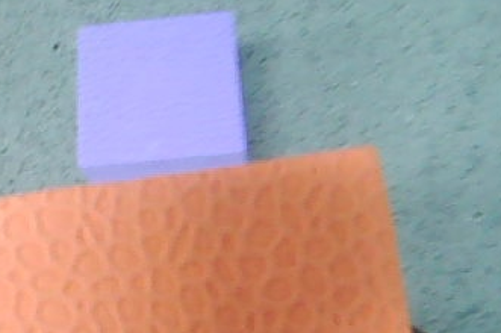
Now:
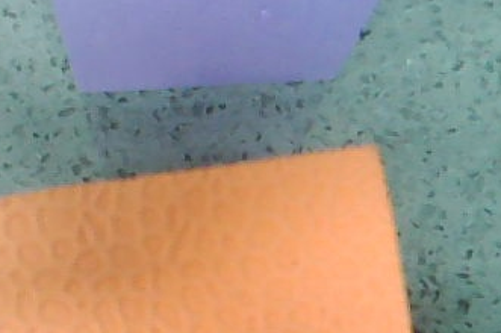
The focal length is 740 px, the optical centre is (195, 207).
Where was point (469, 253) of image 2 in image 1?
hidden
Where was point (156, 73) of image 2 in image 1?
hidden
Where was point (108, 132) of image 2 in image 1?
hidden
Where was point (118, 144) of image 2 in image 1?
hidden
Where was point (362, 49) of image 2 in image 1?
hidden
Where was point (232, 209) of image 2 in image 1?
moved
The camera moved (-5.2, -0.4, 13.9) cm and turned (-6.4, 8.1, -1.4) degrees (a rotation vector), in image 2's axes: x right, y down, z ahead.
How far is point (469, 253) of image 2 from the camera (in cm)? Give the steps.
Match in image 1: hidden, so can't triangulate
Depth ≈ 16.3 cm
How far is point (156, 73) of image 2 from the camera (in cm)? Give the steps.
Match in image 1: hidden, so can't triangulate
Depth ≈ 16.2 cm
